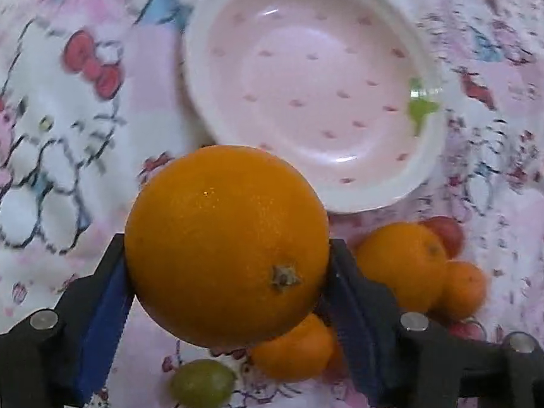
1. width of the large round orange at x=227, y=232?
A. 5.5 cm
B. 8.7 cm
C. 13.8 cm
A.
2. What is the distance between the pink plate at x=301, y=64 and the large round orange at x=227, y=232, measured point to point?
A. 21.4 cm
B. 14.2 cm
A.
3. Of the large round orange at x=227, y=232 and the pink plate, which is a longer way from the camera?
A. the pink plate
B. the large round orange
A.
